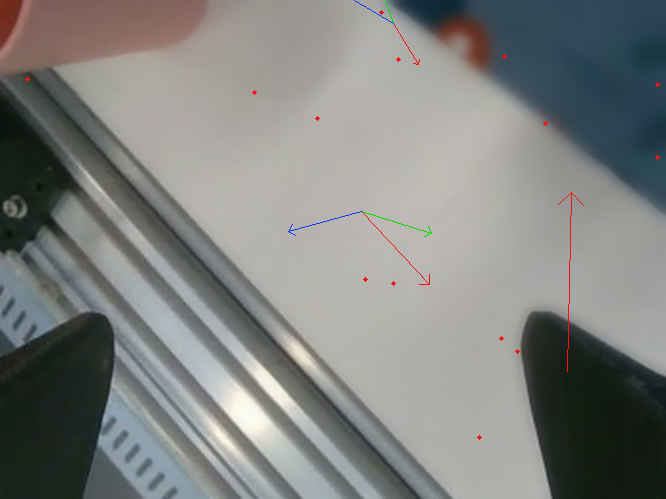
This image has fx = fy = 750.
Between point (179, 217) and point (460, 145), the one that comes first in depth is point (460, 145).
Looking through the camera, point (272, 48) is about 35 cm away.
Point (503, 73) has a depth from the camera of 31 cm.
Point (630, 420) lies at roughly 10 cm from the camera.
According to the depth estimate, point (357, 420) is 38 cm from the camera.
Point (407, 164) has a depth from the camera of 34 cm.
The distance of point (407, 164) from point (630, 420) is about 25 cm.
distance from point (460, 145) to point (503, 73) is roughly 4 cm
